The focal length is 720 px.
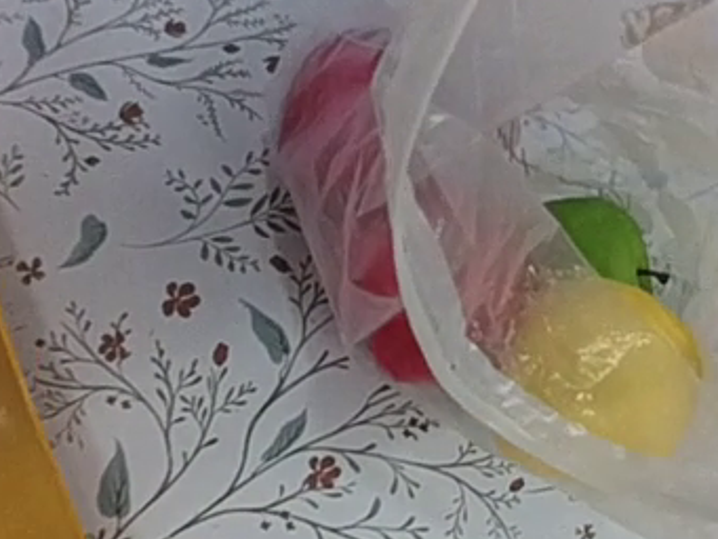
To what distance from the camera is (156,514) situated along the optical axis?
278 millimetres

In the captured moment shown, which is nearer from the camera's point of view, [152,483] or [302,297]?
[152,483]

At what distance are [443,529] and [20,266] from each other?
0.717 feet

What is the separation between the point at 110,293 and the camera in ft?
0.984

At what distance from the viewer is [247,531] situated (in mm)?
285

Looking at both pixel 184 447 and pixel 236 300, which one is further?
pixel 236 300

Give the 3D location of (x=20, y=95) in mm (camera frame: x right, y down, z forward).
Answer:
(-164, -80, 313)

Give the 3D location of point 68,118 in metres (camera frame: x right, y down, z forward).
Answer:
(-0.138, -0.069, 0.317)

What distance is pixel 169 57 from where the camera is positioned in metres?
0.340

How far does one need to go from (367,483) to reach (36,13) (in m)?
0.278

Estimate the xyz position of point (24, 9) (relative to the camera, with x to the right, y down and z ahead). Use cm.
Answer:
(-17.5, -12.9, 32.6)

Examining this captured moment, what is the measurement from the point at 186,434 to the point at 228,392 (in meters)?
0.026

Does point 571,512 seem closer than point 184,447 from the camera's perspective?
No

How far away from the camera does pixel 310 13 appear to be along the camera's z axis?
369 mm

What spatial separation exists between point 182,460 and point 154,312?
6.3 centimetres

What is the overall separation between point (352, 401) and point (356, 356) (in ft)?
0.066

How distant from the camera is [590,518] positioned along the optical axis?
1.063 ft

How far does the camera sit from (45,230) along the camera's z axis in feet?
0.983

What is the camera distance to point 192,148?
1.081 feet

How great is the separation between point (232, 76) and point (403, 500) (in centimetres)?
21.6

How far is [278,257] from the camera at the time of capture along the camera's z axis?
325 millimetres
